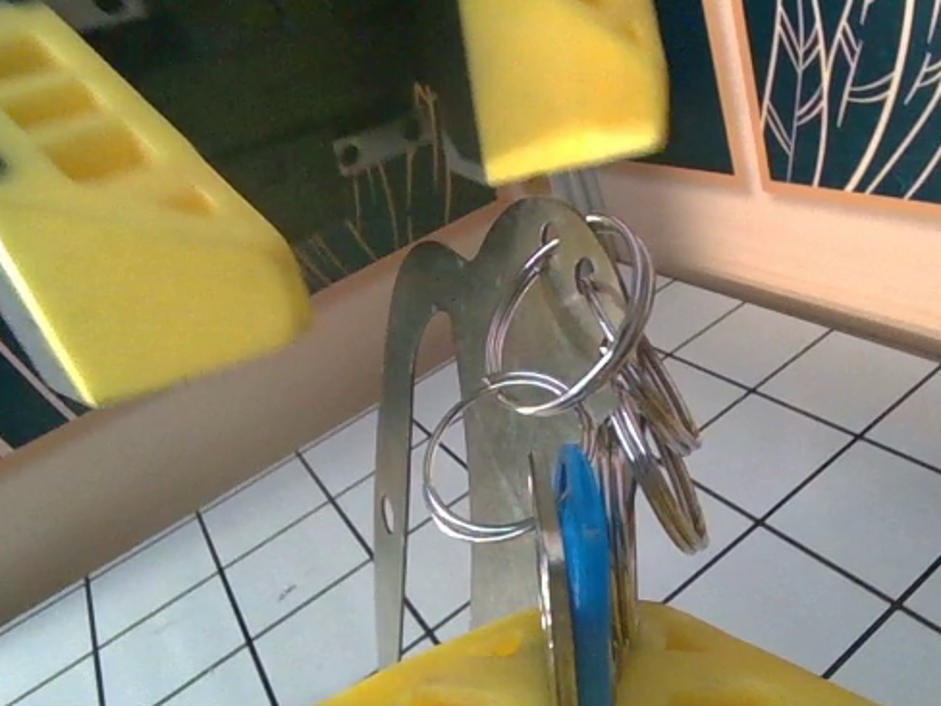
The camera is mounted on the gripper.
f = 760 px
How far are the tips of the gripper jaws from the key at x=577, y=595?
The key at x=577, y=595 is 1.2 in away.
